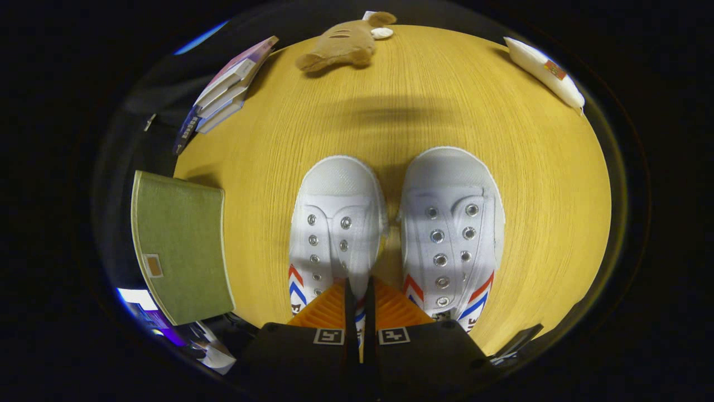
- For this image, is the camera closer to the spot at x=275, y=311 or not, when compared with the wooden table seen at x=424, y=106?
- No
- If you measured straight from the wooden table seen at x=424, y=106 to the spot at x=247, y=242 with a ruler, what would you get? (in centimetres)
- About 30.5 cm
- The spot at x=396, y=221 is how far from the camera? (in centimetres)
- About 16.4 cm
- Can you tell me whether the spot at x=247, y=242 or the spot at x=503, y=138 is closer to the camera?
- The spot at x=503, y=138
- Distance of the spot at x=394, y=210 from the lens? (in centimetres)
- About 16.6 cm
